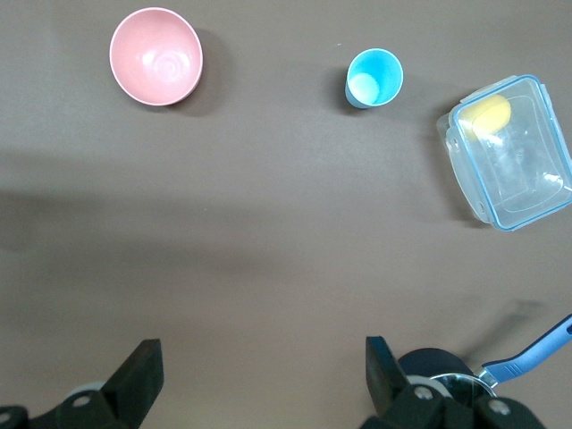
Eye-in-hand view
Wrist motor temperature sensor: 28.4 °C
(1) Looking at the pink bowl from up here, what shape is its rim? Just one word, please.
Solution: Round
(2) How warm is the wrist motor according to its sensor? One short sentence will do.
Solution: The wrist motor temperature reads 28.4 °C.
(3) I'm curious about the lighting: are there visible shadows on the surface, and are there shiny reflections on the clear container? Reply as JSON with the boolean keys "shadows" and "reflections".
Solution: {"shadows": true, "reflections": true}
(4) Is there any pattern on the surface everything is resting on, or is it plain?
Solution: Plain, with soft shadows
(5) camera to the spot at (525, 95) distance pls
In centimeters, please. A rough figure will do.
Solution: 49
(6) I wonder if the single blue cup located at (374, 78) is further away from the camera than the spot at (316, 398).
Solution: no
